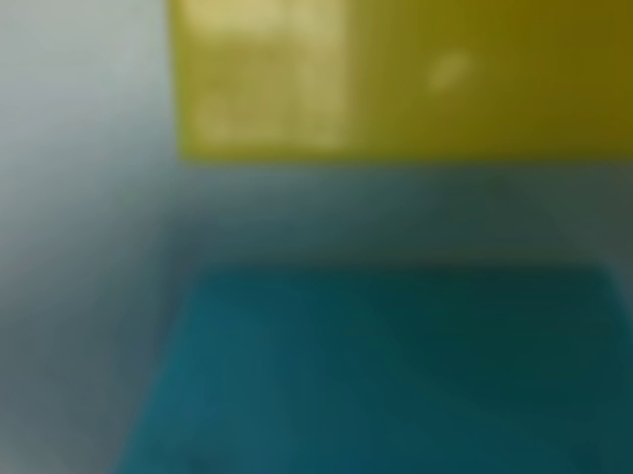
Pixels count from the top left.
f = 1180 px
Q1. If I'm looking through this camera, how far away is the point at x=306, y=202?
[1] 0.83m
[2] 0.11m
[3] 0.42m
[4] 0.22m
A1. [2] 0.11m

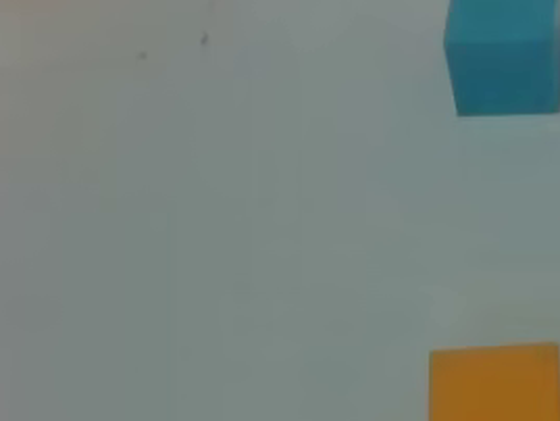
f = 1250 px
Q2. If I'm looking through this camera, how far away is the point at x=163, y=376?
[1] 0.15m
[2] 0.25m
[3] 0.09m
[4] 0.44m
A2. [4] 0.44m

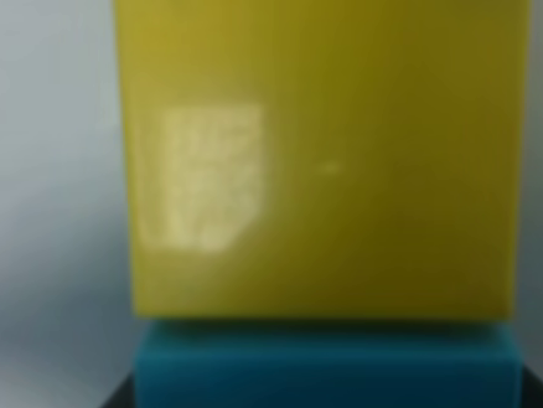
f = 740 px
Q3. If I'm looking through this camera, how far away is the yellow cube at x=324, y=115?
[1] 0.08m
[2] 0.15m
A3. [1] 0.08m

